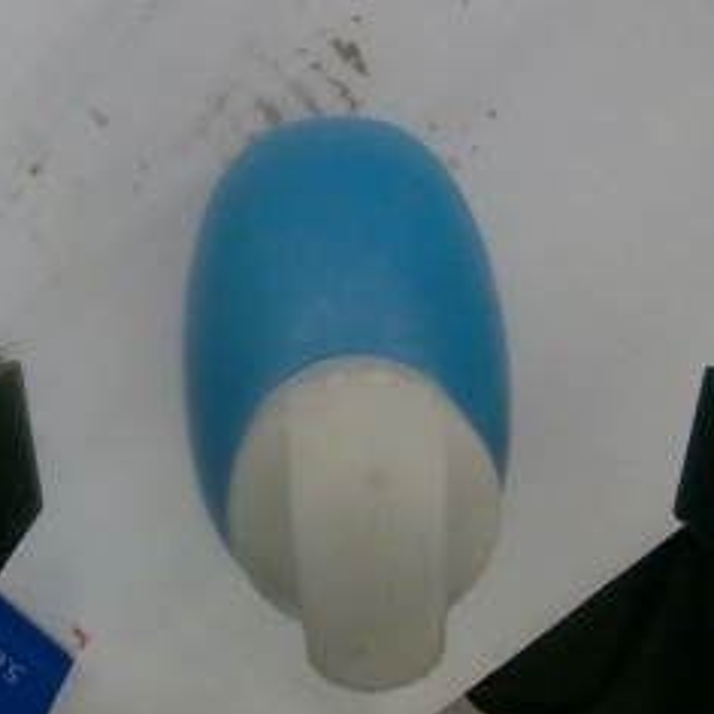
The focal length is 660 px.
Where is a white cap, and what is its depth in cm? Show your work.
Position in the image: (364, 494)
Edges: (278, 390), (443, 615)
Span in the image = √((443 − 278)² + (615 − 390)²) = 279 px
True span ≈ 3.1 cm
Depth = focal length × true span / span in the image = 660 × 3.1 / 279 = 7.3 cm
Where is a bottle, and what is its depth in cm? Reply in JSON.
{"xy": [346, 358], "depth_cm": 8.1}
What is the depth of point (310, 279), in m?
0.09
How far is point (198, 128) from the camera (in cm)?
24.5
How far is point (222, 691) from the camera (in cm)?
30.8
